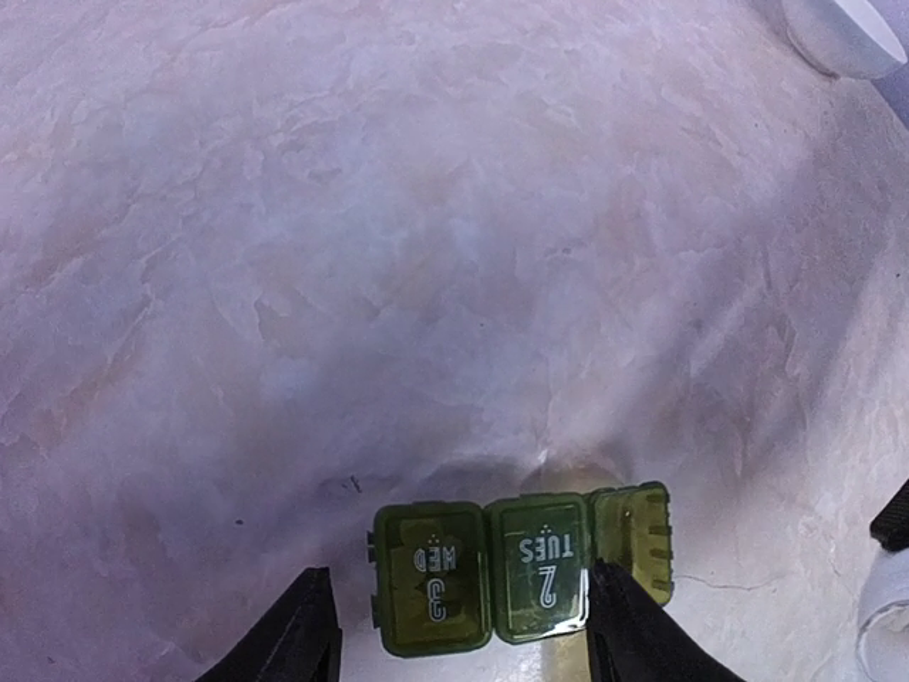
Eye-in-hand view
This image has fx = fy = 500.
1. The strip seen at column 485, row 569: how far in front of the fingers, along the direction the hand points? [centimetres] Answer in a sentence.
The strip seen at column 485, row 569 is 2cm ahead.
